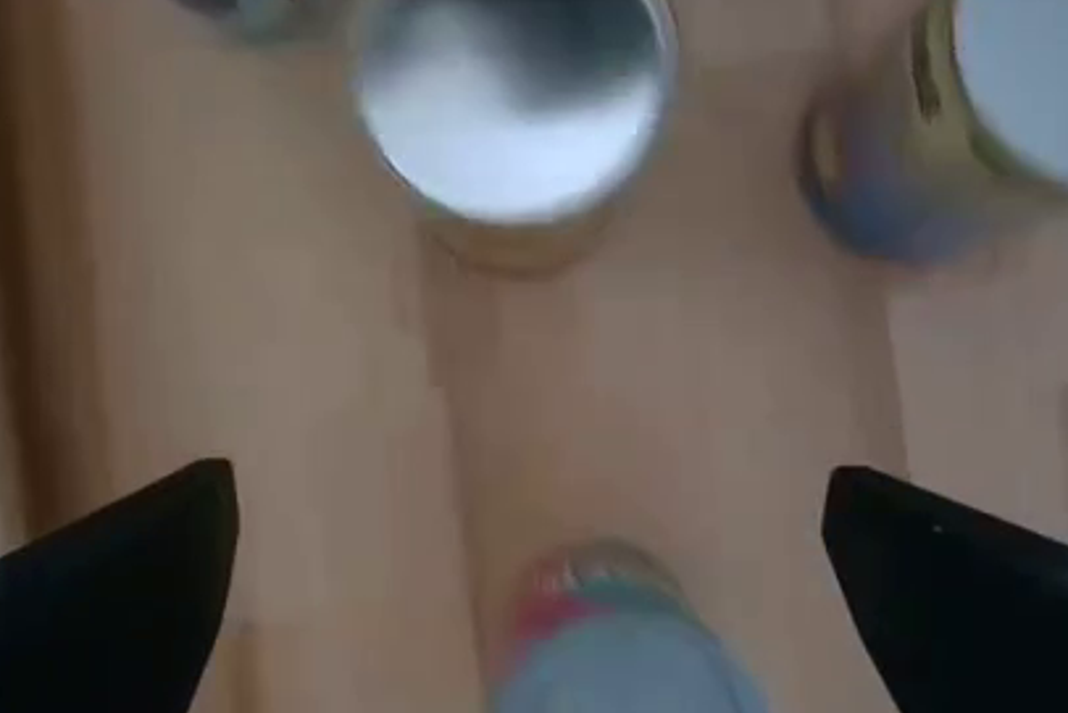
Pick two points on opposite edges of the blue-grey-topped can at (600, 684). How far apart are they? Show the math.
Physical size ≈ 5.6 cm
Edge pixels: (501, 684), (753, 684)
Size in the image = 753 - 501 = 252 px
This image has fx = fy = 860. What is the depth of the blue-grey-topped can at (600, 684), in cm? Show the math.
Distance from the camera = focal length × physical size / size in the image = 860 × 5.6 / 252 = 19.1 cm
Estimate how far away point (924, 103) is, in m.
0.189
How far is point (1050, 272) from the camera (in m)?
0.265
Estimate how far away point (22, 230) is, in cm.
28.4
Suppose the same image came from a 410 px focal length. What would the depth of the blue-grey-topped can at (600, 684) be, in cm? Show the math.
Distance from the camera = focal length × physical size / size in the image = 410 × 5.6 / 252 = 9.1 cm
